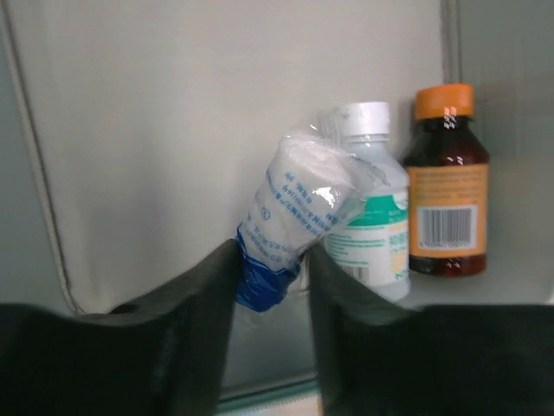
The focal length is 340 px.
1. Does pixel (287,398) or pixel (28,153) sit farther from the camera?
pixel (28,153)
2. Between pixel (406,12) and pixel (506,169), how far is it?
10.8 cm
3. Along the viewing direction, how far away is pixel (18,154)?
17.3 cm
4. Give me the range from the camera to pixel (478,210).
17.1 cm
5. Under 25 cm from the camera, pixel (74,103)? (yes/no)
yes
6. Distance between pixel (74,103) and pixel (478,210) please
21.5 cm
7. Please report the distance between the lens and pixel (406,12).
20.0 cm
